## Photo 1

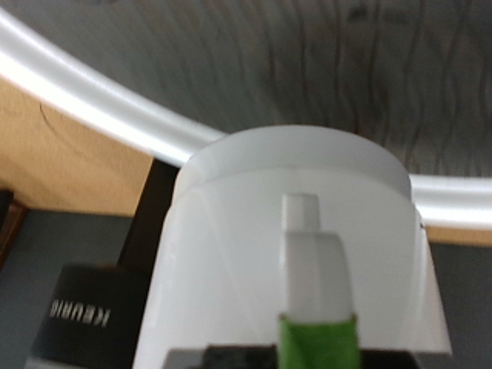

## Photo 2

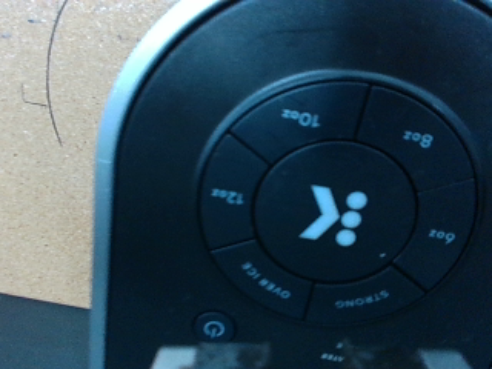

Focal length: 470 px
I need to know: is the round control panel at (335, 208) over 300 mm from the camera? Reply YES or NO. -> NO
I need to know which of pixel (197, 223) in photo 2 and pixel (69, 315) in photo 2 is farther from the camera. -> pixel (69, 315) in photo 2
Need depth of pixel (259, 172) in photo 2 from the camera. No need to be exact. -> 111 mm
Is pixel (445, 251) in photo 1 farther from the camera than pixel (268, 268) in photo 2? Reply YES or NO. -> YES
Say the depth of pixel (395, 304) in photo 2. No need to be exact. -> 123 mm
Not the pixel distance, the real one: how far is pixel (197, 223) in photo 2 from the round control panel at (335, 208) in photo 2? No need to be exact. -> 35 mm
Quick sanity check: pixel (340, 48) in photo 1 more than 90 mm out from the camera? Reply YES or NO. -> YES
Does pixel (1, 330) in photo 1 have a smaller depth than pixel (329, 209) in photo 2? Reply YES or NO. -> NO
